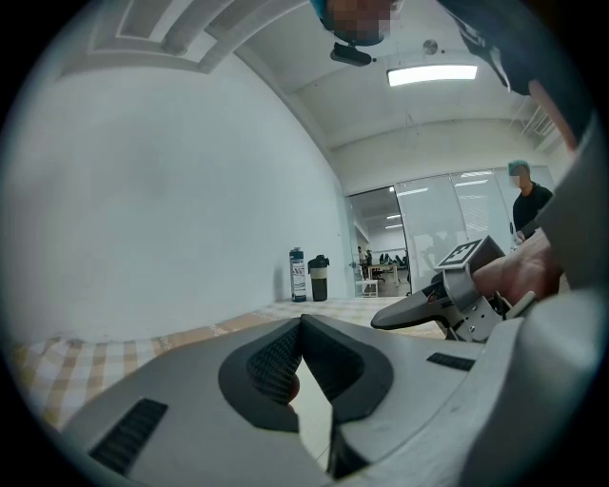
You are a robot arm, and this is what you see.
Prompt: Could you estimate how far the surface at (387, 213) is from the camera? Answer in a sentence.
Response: The surface at (387, 213) sits about 10.3 feet away.

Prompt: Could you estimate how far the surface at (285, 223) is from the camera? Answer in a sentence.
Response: The surface at (285, 223) sits about 2.6 feet away.

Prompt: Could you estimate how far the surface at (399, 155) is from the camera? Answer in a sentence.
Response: The surface at (399, 155) sits about 6.9 feet away.

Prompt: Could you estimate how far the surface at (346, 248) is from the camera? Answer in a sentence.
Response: The surface at (346, 248) sits about 6.4 feet away.

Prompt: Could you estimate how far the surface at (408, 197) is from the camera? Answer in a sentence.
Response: The surface at (408, 197) sits about 6.8 feet away.

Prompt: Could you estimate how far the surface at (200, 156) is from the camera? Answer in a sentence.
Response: The surface at (200, 156) sits about 1.2 feet away.

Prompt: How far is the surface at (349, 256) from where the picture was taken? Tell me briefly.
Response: About 6.6 feet.

